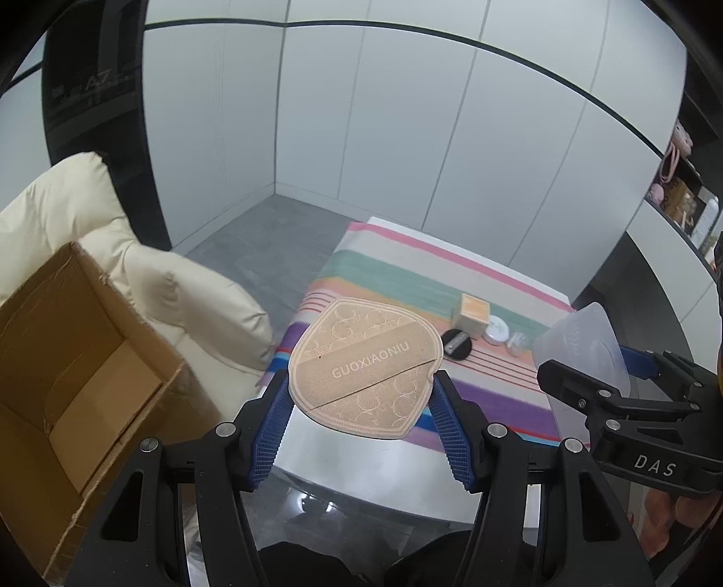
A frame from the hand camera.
A string stretched from the cream armchair at (149, 270) to the tan powder puff at (366, 368) would measure 409 mm.
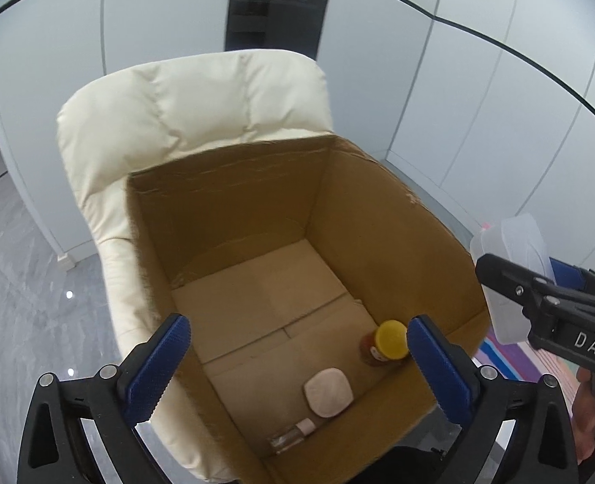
A string stretched from the cream armchair at (181, 96) to the open cardboard box at (384, 227) would measure 376 mm.
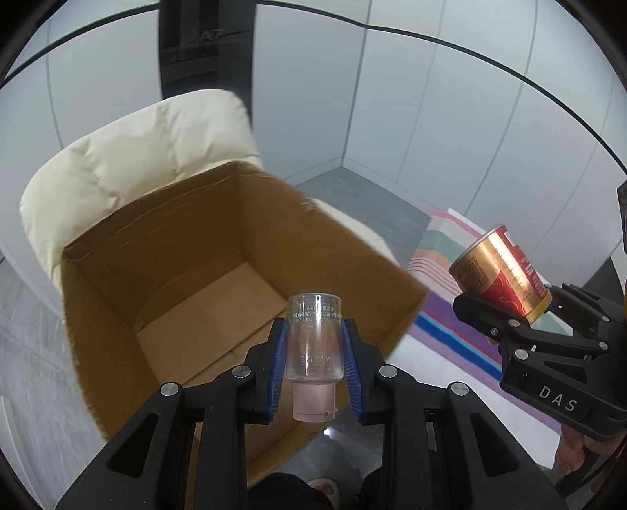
A string stretched from the spot at pixel (401, 250) to the box at (118, 283) would measure 1148 mm.
